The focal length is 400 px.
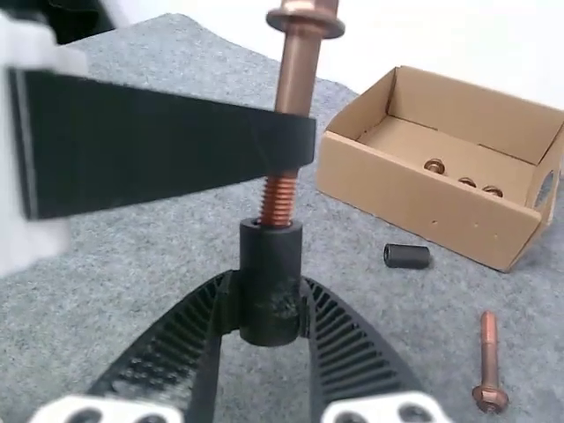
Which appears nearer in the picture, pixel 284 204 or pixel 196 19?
pixel 284 204

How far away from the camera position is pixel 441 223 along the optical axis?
33.9cm

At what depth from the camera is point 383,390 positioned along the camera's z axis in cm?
8.2

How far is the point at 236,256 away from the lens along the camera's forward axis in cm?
33.4

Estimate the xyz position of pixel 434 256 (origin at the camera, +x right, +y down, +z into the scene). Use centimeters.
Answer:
(12.6, 3.9, 34.7)

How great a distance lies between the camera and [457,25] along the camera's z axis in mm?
436

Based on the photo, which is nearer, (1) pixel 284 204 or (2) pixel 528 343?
(1) pixel 284 204

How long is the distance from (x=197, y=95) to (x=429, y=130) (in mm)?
300

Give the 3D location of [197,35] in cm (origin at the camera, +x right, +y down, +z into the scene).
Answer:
(-15.5, -29.5, 66.9)

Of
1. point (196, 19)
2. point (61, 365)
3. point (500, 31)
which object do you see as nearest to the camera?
point (61, 365)

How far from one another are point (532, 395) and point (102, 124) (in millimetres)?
309

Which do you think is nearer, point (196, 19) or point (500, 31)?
point (500, 31)

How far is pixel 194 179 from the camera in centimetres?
8.4

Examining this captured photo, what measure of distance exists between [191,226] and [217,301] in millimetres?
254

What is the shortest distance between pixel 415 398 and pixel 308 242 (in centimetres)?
27.5

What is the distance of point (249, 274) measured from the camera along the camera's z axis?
0.119 metres

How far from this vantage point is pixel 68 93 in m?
0.064

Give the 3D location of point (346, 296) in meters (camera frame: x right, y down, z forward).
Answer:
(0.044, 0.067, 0.312)

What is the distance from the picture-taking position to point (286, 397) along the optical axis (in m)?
0.256

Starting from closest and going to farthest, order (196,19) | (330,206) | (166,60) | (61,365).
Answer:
(61,365)
(330,206)
(166,60)
(196,19)

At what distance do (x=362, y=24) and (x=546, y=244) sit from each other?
0.333 m

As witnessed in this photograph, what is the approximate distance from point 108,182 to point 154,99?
1.8 cm

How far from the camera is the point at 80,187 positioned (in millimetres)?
67
